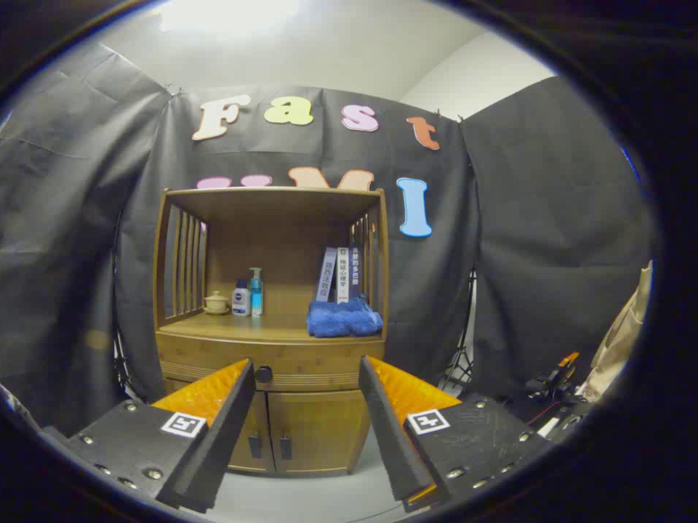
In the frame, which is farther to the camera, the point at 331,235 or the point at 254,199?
the point at 331,235

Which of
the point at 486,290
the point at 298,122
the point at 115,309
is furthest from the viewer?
the point at 486,290

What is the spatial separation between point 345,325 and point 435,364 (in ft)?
2.842

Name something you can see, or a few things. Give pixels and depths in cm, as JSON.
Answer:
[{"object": "cup", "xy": [216, 303], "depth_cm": 68.8}, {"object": "cabinet", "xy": [273, 406], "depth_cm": 44.8}, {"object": "folded towel", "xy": [344, 319], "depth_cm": 52.5}, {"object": "countertop", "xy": [246, 327], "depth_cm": 55.8}, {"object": "drawer knob", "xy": [263, 375], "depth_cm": 41.6}]

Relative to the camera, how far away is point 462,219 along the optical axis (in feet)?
3.708

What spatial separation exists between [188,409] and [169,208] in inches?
25.14

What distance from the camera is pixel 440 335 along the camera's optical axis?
1.086 meters

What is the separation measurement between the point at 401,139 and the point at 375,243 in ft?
2.611

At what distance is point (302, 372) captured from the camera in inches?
18.67

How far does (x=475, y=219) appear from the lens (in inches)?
46.49

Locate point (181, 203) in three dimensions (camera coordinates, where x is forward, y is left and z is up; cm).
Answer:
(54.6, 47.4, 20.2)

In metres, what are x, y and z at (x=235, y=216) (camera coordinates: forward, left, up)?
(0.723, 0.373, 0.181)

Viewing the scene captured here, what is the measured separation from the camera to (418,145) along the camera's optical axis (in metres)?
1.114

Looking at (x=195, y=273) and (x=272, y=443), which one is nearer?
(x=272, y=443)

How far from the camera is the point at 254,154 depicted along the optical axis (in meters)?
0.876

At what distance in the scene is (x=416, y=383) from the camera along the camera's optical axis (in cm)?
10.6

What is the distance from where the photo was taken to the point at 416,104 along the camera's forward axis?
1.190 metres

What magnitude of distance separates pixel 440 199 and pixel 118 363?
1762 mm
